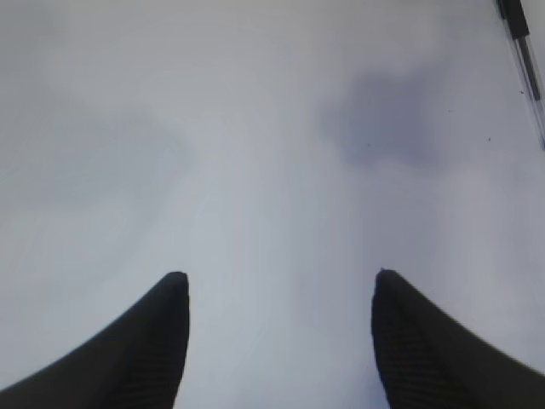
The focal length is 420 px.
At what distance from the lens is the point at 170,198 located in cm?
30.3

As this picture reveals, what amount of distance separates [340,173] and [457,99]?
98mm

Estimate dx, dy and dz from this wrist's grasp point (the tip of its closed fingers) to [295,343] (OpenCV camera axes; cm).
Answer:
(1.4, 7.8, 18.0)

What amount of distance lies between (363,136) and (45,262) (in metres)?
0.246

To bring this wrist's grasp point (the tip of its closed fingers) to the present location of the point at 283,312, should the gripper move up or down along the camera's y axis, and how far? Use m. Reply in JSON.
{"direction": "down", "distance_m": 0.056}

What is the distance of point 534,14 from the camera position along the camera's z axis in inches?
11.77

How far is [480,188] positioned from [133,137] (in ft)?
0.823

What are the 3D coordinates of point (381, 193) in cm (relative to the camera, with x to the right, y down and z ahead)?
(7.8, 0.2, 30.0)

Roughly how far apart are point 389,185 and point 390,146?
0.092 feet

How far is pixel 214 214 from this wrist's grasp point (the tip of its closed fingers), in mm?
188

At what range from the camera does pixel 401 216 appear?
0.984 feet

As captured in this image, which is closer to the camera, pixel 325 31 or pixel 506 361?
pixel 506 361

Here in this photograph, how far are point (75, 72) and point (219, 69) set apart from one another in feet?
0.340

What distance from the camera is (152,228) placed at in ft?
0.994

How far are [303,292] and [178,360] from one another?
20.0cm

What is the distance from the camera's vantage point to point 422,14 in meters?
0.300

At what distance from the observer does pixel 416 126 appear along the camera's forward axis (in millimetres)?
300

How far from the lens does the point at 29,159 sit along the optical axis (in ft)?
0.999

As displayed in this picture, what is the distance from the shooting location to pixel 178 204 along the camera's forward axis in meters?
0.303

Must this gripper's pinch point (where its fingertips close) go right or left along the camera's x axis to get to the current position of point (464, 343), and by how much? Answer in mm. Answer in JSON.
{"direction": "right", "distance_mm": 35}

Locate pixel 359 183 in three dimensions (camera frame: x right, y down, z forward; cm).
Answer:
(6.2, -0.5, 30.1)

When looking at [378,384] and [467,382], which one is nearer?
[467,382]

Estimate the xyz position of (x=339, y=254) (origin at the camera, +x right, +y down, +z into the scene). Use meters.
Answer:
(0.048, 0.046, 0.300)

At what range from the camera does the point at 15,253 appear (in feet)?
0.999

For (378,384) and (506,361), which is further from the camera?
(378,384)
